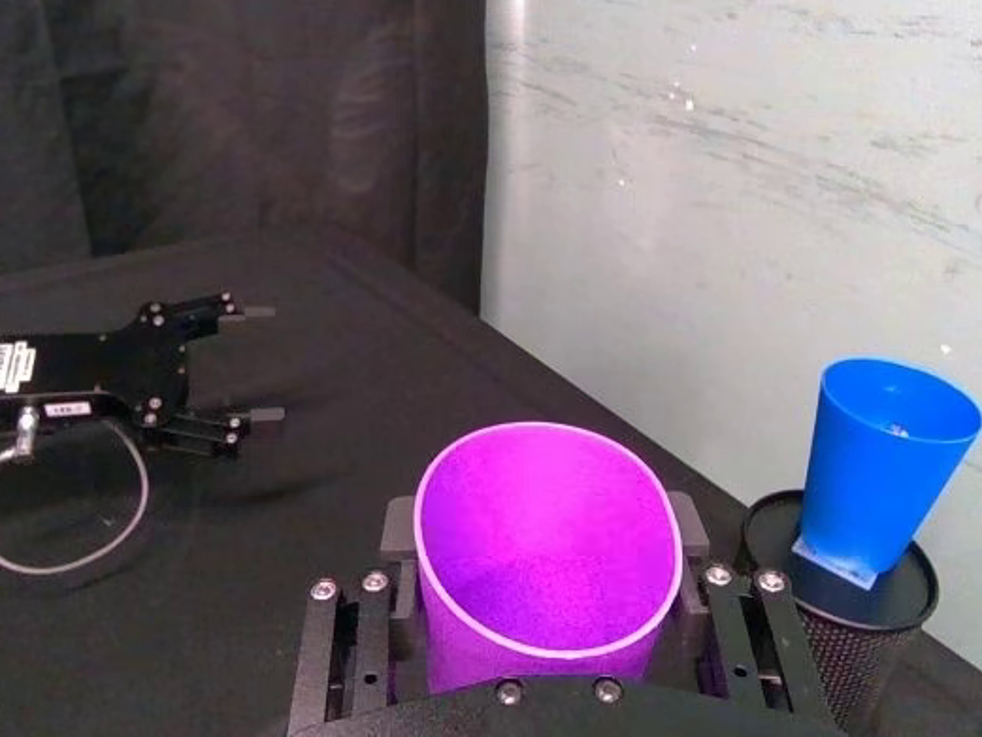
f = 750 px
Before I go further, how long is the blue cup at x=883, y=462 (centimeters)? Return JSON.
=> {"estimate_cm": 9.7}
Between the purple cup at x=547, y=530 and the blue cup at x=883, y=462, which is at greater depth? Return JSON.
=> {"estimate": "blue cup"}
